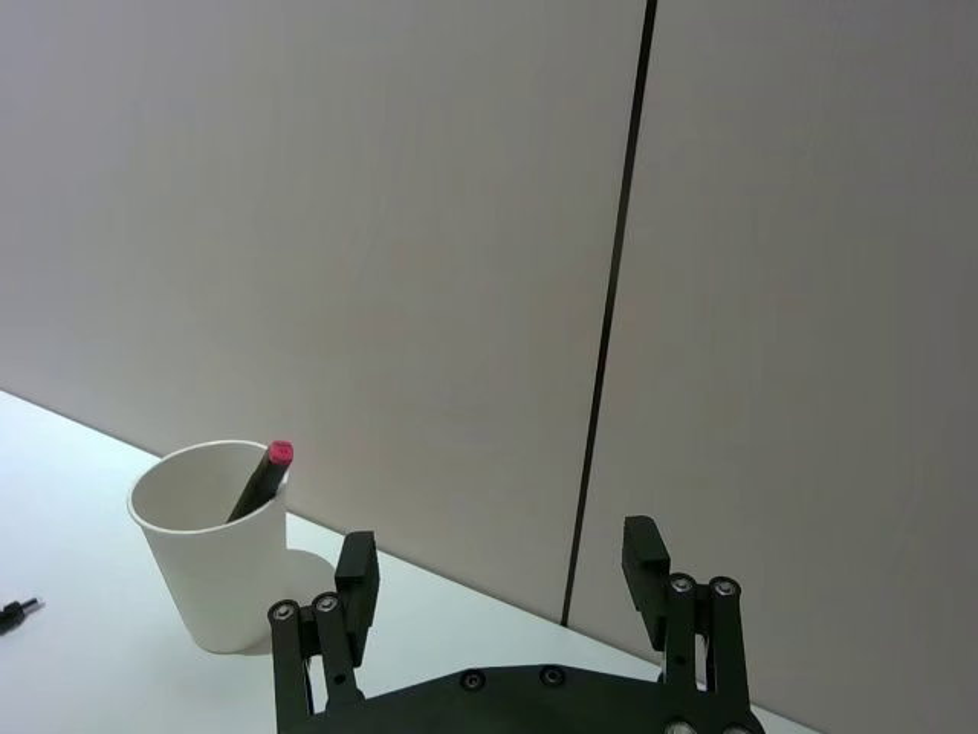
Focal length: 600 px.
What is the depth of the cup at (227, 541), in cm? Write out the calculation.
Physical span: about 7.4 cm
Endpoints: (163, 573), (284, 513)
Apparent span = sqrt((284 - 163)^2 + (573 - 513)^2) = 135 px
Depth = focal length * physical span / apparent span = 600 * 7.4 / 135 = 32.9 cm
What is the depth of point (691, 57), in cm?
24.4
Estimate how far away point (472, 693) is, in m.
0.109
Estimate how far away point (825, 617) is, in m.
0.314
